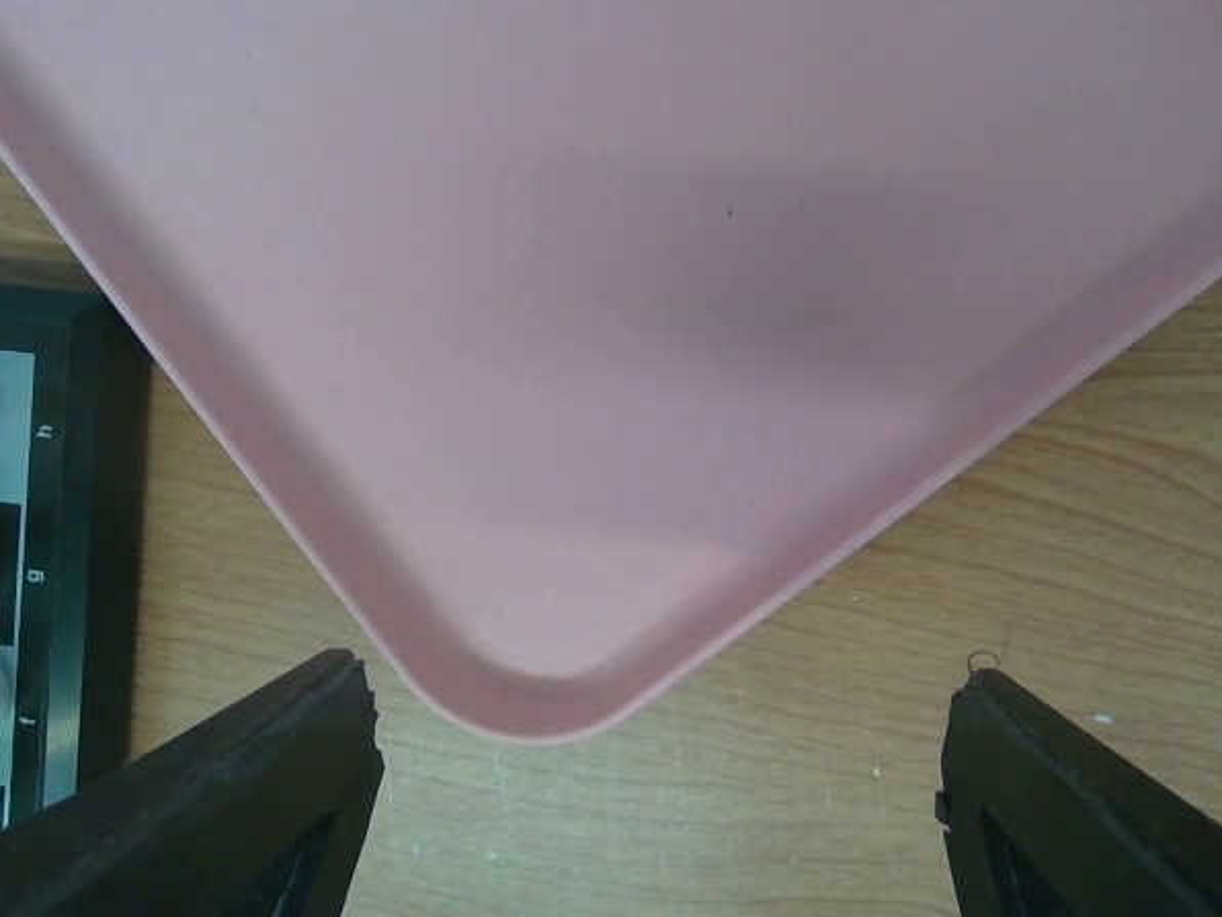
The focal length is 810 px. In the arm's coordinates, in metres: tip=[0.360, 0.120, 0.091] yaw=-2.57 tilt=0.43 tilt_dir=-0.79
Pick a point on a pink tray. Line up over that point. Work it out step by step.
Pink tray: at (589, 271)
Going straight down, the gripper lands at: (701, 569)
Offset right in the image ≈ -0.025 m
Offset up in the image ≈ 0.063 m
Image right, in the arm's axes = (cos(yaw), sin(yaw)) = (cos(-2.57), sin(-2.57)) = (-0.841, -0.541)
Image up, in the arm's axes = (-sin(yaw), cos(yaw)) = (0.541, -0.841)
Move = offset right * image right + offset up * image up = -0.025 * (-0.841, -0.541) + 0.063 * (0.541, -0.841) = (0.055, -0.039) m
New position = tip + move = (0.360, 0.120) + (0.055, -0.039) = (0.415, 0.081) m
Distance to move = sqrt(0.055^2 + (-0.039)^2) = 0.067 m
Lined up before the move (within 0.02 m)? 0.067 >= 0.02, so no
